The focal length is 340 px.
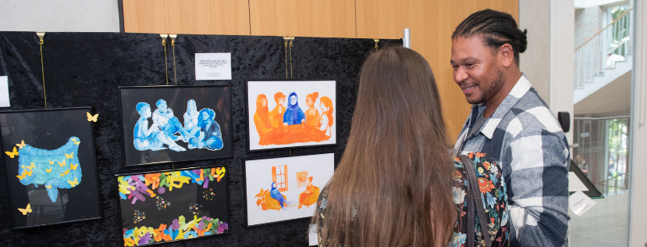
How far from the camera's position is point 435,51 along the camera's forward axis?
97.1 inches

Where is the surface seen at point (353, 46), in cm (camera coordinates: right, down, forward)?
(16, -42, 184)

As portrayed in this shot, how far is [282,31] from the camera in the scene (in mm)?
2018

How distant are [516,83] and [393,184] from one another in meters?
0.74

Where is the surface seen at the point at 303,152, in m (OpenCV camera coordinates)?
(-0.10, 0.15, 1.79)

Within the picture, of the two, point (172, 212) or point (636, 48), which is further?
point (636, 48)

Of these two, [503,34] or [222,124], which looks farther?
[222,124]

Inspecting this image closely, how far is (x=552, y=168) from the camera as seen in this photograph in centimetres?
98

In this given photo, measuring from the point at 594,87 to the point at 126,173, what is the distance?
3311 mm

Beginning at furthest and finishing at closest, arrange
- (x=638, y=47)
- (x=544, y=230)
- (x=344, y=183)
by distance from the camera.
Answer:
(x=638, y=47), (x=544, y=230), (x=344, y=183)

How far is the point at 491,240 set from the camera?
84 centimetres

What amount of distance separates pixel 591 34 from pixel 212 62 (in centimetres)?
293

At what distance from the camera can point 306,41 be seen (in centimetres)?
175

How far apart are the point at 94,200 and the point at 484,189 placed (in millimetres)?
1518

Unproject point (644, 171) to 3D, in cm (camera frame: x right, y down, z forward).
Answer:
(248, 37, 263)

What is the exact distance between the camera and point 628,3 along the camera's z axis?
2.67m

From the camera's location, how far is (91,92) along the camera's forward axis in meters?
1.44

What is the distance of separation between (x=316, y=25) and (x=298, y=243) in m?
1.28

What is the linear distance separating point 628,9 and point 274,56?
288 cm

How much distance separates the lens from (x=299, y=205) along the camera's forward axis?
1.78m

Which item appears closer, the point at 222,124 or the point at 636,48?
the point at 222,124

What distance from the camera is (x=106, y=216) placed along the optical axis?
58.5 inches

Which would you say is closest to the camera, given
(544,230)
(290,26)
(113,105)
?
(544,230)
